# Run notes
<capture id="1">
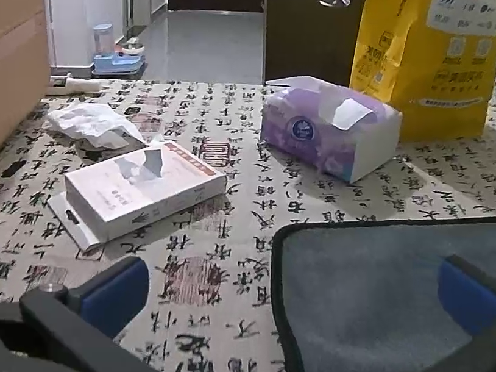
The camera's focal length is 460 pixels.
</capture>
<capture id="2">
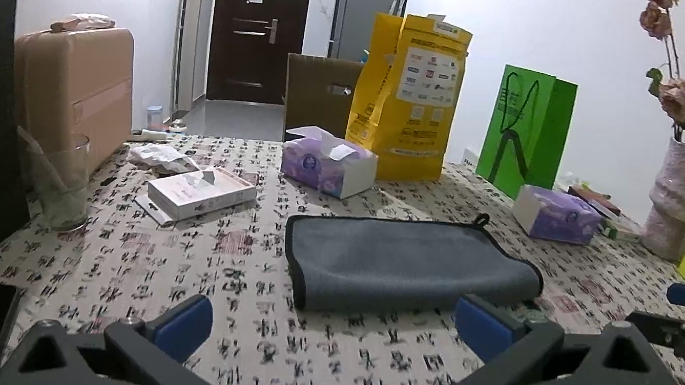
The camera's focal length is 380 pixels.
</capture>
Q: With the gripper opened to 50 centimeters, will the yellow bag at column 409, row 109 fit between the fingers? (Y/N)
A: Y.
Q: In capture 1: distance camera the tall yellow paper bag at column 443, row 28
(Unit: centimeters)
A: 48.3 centimeters.
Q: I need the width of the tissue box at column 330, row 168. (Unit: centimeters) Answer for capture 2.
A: 9.0 centimeters.
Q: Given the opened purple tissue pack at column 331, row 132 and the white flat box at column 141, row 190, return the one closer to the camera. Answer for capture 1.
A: The white flat box.
